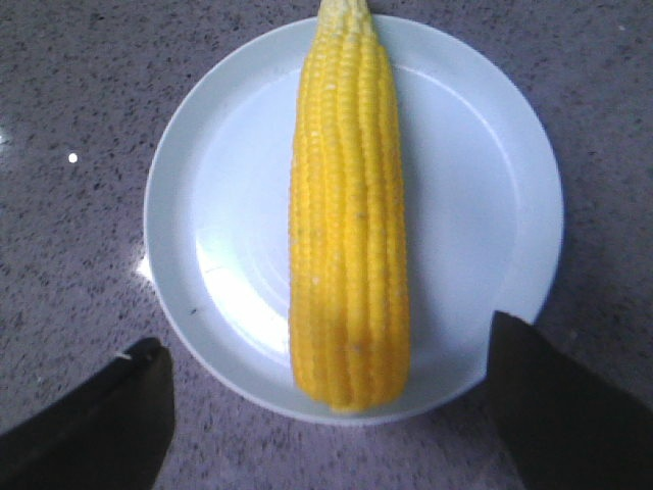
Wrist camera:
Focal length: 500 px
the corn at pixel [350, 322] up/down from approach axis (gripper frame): 2.7 cm down.
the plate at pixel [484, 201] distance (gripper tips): 14.4 cm.
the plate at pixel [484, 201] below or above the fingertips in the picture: Above.
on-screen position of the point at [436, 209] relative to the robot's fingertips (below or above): Above.
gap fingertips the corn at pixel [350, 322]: 7.4 cm.
